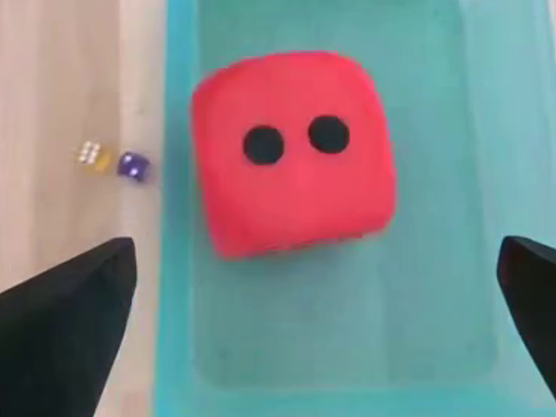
lateral gap to the teal tray at (508, 126)	Right 136 mm.
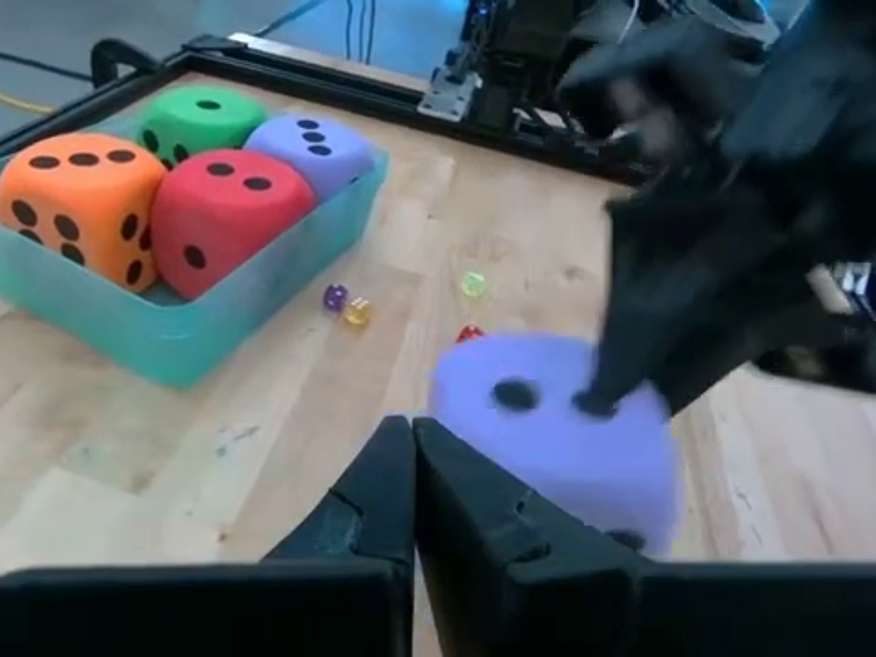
lateral gap to the held die at (561, 429)	Right 60 mm.
